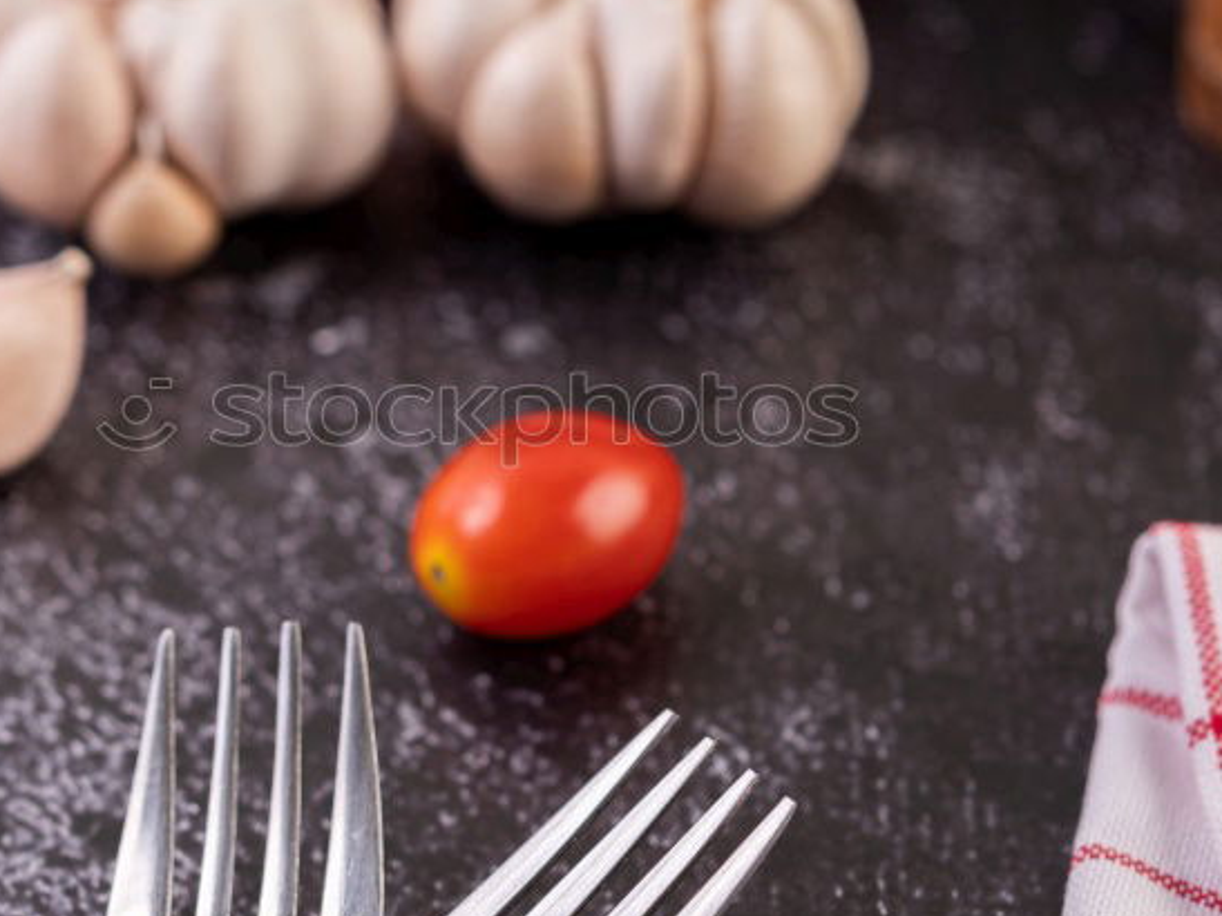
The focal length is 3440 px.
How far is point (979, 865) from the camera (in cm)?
33.3
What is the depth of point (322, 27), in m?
0.40
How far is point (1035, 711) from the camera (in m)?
0.35
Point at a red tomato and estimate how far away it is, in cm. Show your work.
Position in the image: (546, 523)
Edges: (416, 575), (680, 470)
Size in pixels = √((680 − 416)² + (575 − 470)²) = 284 px
Actual size ≈ 2.9 cm
Distance = focal length × actual size / size in pixels = 3440 × 2.9 / 284 = 35.1 cm
